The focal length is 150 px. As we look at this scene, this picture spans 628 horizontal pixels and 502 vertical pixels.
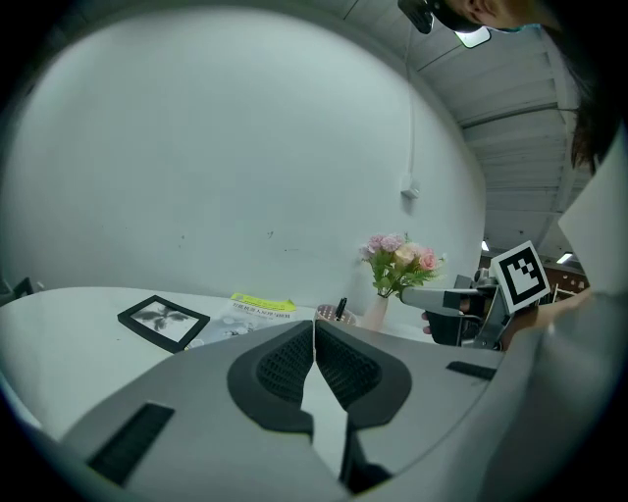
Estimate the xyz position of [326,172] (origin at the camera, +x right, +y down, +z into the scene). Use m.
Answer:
(0.036, -0.267, 0.467)

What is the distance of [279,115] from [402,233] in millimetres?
695

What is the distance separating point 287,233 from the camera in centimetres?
45.0

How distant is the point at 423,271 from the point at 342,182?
38.2 cm

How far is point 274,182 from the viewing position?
1.359 ft

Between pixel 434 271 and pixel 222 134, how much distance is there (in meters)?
0.72

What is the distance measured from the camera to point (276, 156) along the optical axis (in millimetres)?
402

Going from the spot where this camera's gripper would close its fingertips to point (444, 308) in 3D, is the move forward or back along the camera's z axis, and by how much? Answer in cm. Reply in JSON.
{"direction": "forward", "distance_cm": 3.0}

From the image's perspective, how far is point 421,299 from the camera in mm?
169

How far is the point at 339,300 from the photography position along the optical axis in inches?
21.68

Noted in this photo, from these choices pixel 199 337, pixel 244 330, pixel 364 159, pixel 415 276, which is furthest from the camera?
pixel 364 159

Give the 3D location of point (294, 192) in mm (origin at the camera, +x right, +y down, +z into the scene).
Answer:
(-64, -180, 440)

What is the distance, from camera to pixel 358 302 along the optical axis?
58.8cm

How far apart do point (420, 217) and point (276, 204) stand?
2.363ft

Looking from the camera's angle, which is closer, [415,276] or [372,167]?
[415,276]

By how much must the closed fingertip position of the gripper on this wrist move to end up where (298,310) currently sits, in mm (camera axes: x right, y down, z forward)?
(-63, 142, 350)

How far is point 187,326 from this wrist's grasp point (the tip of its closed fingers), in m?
0.29

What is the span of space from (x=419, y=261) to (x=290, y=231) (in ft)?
1.21

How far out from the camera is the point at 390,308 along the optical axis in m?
0.66

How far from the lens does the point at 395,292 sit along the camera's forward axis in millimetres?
397

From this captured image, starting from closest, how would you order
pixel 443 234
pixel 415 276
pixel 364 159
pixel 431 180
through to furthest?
1. pixel 415 276
2. pixel 364 159
3. pixel 431 180
4. pixel 443 234

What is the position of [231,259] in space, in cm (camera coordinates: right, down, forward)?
(-24.7, 2.6, 39.9)

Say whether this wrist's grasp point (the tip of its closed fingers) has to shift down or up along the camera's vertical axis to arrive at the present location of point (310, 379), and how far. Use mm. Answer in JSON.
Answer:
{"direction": "down", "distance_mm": 176}

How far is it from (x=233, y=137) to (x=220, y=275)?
41.5cm

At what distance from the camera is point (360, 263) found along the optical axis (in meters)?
0.56

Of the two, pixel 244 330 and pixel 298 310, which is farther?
pixel 298 310

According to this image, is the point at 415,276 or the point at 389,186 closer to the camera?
the point at 415,276
